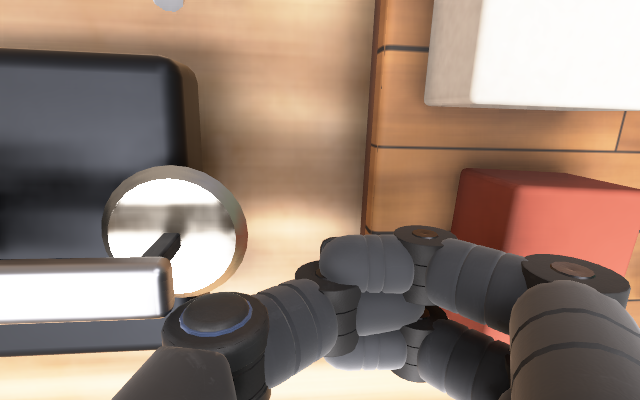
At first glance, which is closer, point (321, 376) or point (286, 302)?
point (286, 302)

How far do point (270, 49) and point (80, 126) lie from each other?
10.3 centimetres

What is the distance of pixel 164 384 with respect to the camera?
0.065m

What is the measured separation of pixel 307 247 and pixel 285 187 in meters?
0.042

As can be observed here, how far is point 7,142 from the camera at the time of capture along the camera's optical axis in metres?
0.124

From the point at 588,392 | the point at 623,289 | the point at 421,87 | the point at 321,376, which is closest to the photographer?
the point at 588,392

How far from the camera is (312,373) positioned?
0.797 ft

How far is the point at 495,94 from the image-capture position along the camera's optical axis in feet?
0.387

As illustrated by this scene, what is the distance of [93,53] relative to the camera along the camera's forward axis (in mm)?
123

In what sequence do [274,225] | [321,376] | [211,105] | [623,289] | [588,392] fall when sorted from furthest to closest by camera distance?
[321,376], [274,225], [211,105], [623,289], [588,392]

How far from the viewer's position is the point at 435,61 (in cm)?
14.6

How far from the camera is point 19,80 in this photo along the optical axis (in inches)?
4.69

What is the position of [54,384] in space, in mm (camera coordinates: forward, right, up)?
(223, -176, -122)

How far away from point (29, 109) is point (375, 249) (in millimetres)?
133

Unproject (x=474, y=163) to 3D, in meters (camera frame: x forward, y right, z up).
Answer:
(0.172, 0.079, 0.019)

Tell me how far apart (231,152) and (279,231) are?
0.186 feet

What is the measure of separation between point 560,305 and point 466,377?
0.146 feet

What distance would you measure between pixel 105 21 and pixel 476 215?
20.9 cm

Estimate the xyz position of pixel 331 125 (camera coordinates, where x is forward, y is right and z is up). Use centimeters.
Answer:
(19.9, 0.7, 4.4)

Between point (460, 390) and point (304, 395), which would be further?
point (304, 395)

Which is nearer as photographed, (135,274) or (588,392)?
(588,392)

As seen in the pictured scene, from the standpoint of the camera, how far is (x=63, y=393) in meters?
0.225

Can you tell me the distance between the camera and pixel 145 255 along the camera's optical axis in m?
0.099
